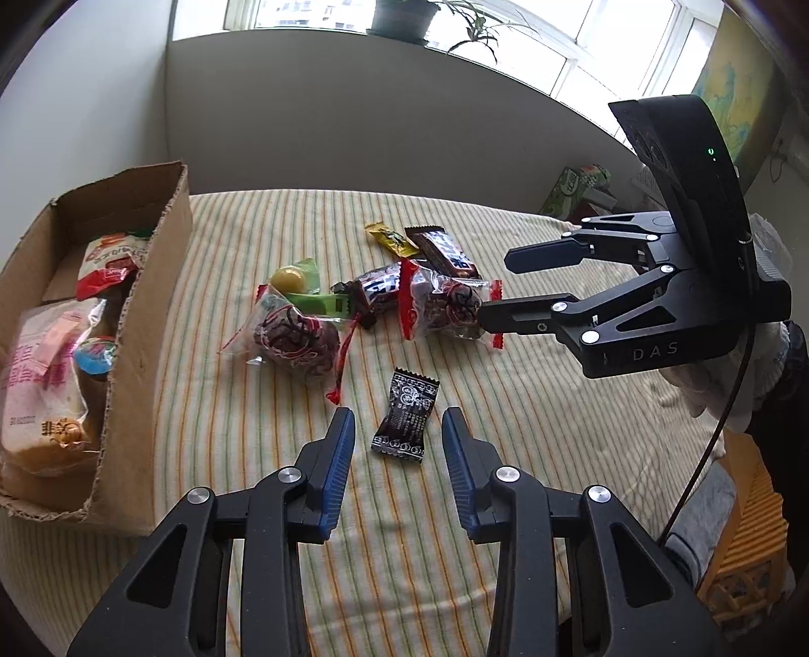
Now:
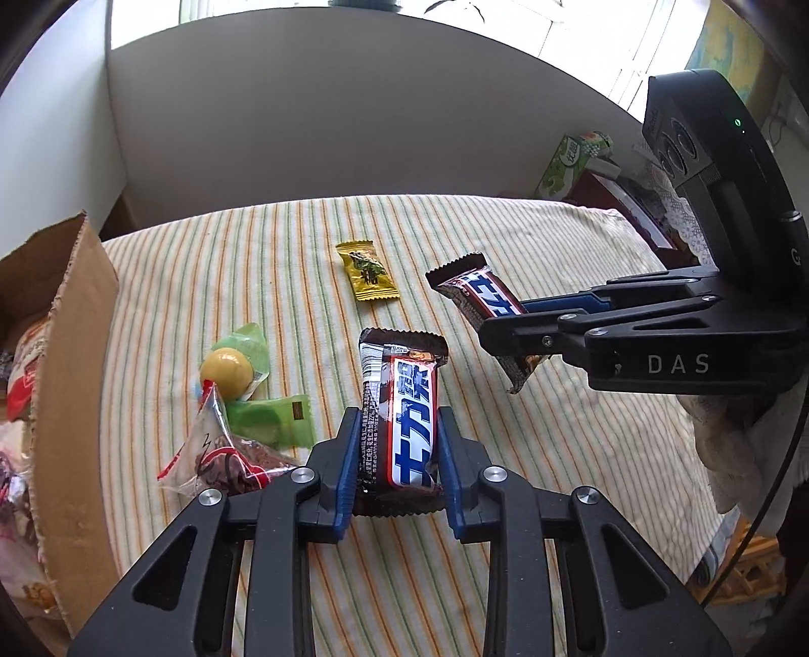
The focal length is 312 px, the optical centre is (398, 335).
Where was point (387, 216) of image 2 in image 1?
[407, 209]
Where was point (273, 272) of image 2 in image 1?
[323, 232]
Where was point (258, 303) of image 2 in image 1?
[312, 249]
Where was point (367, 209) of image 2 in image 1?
[393, 203]
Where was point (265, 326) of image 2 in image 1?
[317, 263]
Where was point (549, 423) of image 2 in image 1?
[521, 356]
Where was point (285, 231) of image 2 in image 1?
[332, 208]
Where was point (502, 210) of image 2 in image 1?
[496, 216]
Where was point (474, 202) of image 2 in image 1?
[474, 208]
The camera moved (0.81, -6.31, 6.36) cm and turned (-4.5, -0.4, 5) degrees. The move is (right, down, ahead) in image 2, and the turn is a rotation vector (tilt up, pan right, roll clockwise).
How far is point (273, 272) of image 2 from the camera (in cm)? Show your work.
Match in image 1: (323, 232)
Lens distortion: too large to triangulate
Depth by eye ≈ 18.3 cm
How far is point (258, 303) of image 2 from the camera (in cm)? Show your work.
Match in image 1: (312, 249)
Lens distortion: too large to triangulate
Depth by eye ≈ 17.0 cm
